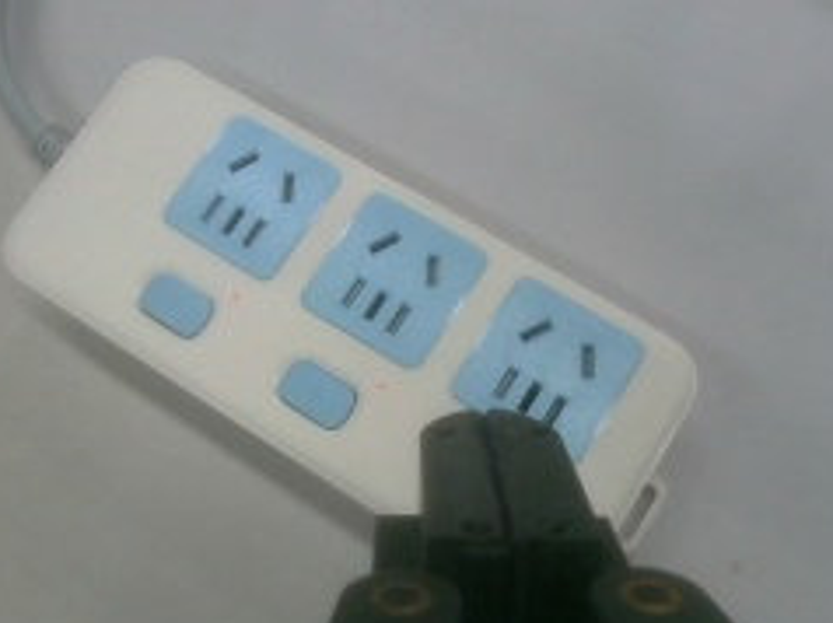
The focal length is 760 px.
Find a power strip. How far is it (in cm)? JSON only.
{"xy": [330, 306], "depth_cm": 18.1}
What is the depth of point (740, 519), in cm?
19.4
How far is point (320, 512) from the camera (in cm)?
20.2
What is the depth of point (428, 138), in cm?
21.9
